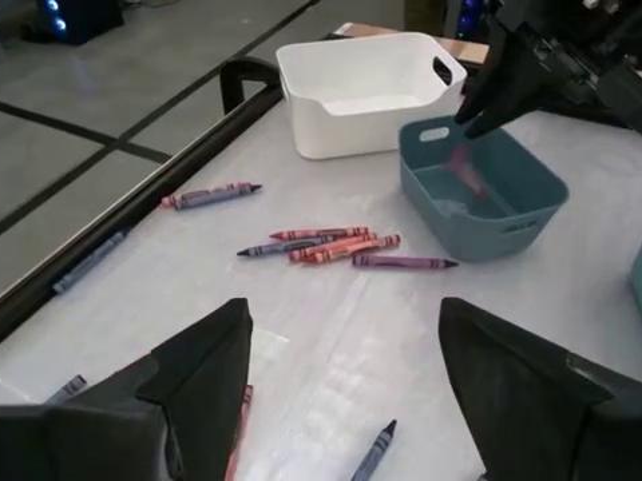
Placing a thin print of this photo face down on a lightbox and looking down through the paper, which side would the pink crayon located at (x=463, y=169) appear on: right or left?
left
Moving sideways at a steady speed, the small blue-grey bin located at (x=519, y=202) would exit the picture slowest by heading which way, left or right?
left
